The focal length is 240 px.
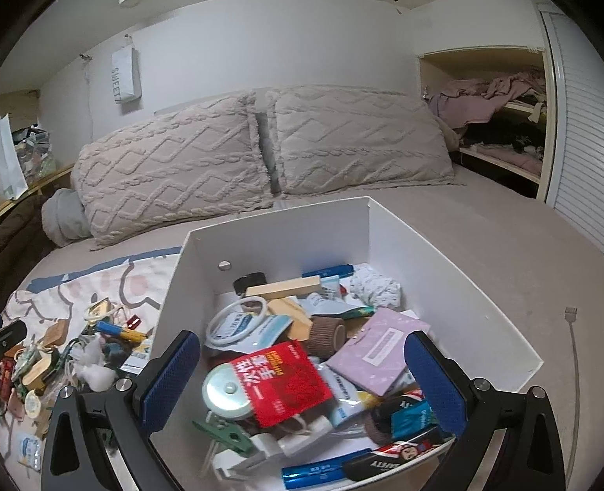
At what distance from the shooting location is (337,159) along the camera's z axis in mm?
701

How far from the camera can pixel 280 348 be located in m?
0.193

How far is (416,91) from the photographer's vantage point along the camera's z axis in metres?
1.054

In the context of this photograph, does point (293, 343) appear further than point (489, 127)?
No

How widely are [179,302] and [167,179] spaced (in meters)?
0.551

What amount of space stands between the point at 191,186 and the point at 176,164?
88 millimetres

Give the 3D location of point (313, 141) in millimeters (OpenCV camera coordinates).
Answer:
(35, -312, 681)

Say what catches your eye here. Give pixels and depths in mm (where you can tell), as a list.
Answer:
- lilac card (380, 352): 201 mm
- cable (573, 346)
- white shoe box (278, 244): 345 mm
- red packet (286, 381): 165 mm

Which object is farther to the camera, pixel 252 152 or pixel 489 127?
pixel 489 127

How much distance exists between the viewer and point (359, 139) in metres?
0.705

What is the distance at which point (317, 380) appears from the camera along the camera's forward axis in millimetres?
176

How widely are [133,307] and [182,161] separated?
1.524 feet

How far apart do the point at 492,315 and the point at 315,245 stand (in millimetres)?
258

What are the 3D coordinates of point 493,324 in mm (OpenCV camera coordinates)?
(149, 57, 135)

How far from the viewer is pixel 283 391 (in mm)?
157

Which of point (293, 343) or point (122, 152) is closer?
point (293, 343)

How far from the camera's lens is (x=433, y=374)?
0.246 ft

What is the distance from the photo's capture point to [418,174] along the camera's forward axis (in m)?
0.750
